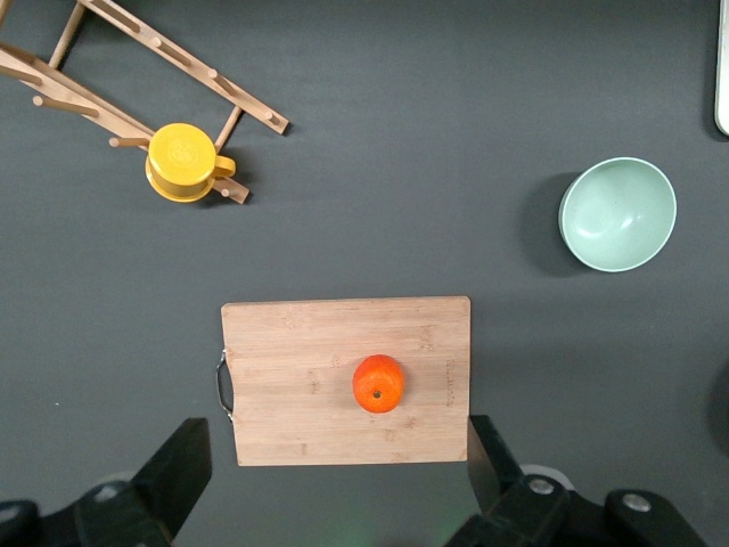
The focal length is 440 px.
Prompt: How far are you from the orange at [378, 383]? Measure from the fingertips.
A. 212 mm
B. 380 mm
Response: B

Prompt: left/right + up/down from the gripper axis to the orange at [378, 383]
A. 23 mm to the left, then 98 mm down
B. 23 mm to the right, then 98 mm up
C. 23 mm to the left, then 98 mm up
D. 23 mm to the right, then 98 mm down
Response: D

